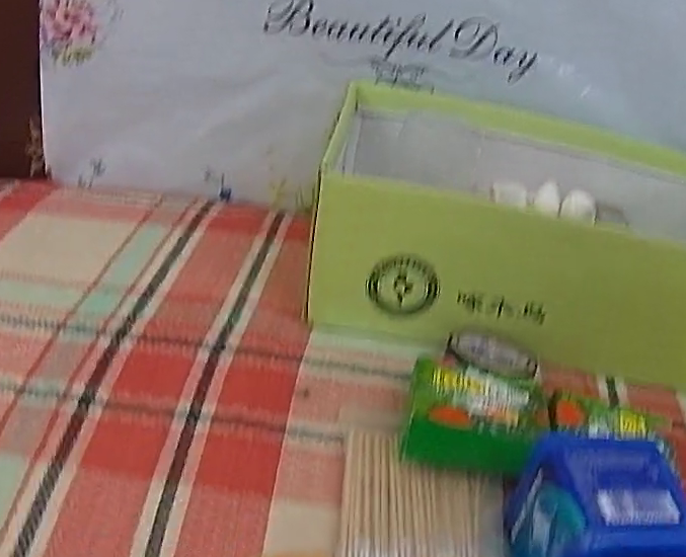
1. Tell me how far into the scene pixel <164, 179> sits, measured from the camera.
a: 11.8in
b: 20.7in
b
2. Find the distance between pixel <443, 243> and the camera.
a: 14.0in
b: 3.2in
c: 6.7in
a
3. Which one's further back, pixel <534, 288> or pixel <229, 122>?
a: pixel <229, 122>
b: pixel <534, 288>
a
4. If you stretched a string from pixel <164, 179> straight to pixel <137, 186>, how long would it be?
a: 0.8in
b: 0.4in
a
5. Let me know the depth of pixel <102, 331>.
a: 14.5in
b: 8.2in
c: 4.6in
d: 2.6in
a
